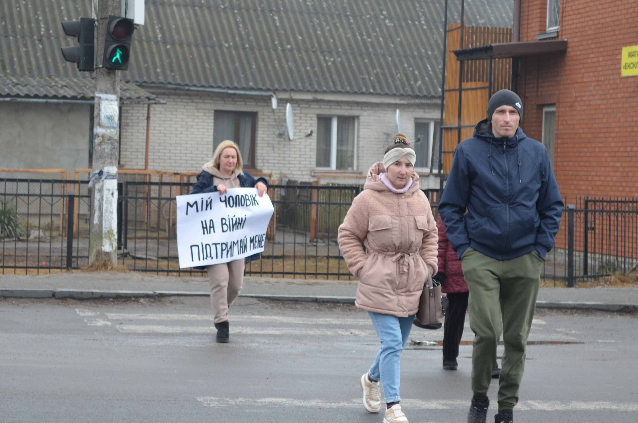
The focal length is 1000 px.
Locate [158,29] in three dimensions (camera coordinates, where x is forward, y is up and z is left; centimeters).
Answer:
(2543, 464, 409)

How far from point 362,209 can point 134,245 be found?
374 inches

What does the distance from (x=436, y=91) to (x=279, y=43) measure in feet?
14.0

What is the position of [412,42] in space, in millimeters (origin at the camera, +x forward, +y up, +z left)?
(27563, 4663, -2596)

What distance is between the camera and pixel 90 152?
76.0ft

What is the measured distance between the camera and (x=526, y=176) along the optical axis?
563 cm

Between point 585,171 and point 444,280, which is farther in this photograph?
point 585,171

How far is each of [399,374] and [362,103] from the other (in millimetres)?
19932

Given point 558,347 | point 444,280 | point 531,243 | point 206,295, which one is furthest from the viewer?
point 206,295

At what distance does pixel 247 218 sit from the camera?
10.2m

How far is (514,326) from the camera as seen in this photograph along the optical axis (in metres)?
5.67

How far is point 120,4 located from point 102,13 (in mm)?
258

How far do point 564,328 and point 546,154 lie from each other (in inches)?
204

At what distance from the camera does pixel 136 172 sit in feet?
70.8

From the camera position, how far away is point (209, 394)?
6.70 metres

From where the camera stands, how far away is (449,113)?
20978 mm

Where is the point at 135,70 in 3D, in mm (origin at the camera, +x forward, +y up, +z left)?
(23974, 3381, 4409)

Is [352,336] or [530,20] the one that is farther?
[530,20]

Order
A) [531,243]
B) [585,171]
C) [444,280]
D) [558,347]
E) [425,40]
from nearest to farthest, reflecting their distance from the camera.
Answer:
1. [531,243]
2. [444,280]
3. [558,347]
4. [585,171]
5. [425,40]

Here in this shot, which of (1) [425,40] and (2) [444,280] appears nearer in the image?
(2) [444,280]

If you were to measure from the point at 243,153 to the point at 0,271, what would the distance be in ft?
38.8

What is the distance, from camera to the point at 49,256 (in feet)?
46.9

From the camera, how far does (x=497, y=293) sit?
18.4 ft
